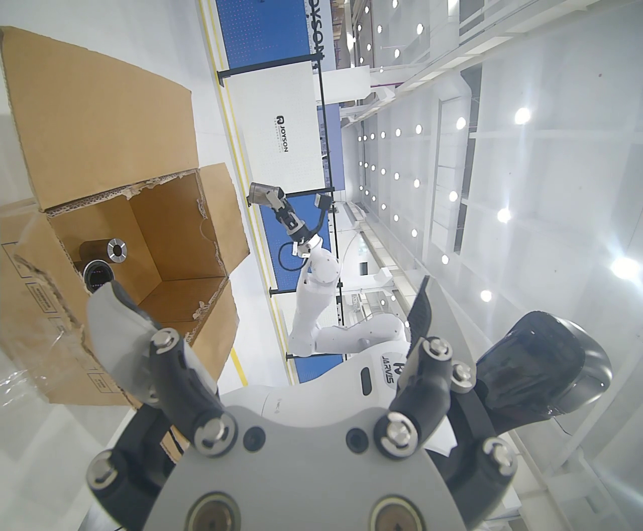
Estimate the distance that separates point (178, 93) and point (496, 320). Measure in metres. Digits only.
6.39

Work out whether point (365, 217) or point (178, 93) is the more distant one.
point (365, 217)

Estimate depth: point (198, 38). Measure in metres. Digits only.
2.11

